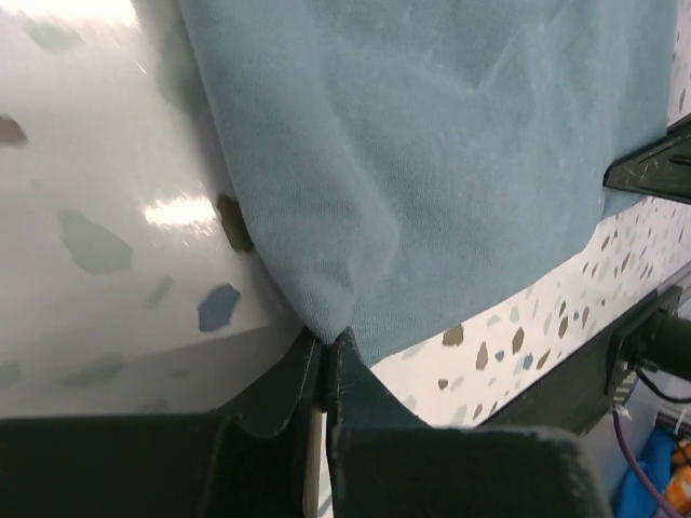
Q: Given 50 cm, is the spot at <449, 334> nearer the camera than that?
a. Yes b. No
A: a
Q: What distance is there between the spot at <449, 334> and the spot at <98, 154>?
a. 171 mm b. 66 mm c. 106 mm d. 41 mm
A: a
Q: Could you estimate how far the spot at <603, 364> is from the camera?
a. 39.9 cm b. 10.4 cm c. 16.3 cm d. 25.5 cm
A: a
